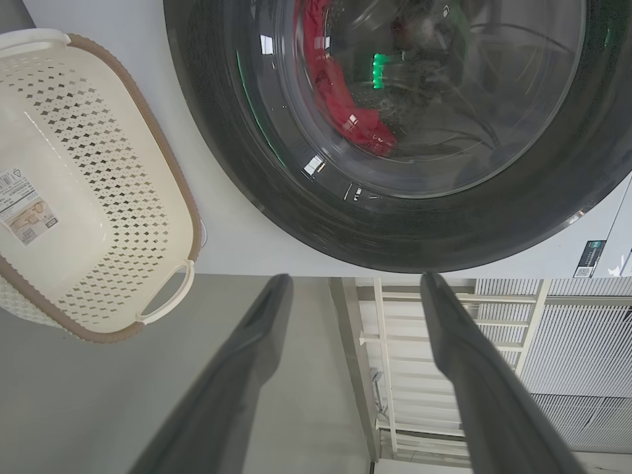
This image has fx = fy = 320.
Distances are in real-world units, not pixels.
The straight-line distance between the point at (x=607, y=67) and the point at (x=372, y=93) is 9 inches.
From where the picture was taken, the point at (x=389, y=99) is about 16 inches away.
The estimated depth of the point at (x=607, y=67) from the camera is 9 inches.
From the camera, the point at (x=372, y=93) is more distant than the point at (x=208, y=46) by 3 inches.
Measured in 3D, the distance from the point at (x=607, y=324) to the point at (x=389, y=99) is 61 inches.
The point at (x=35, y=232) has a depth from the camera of 16 inches.
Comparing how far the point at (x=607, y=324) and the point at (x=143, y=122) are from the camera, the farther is the point at (x=607, y=324).
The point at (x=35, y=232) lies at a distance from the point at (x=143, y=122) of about 7 inches.
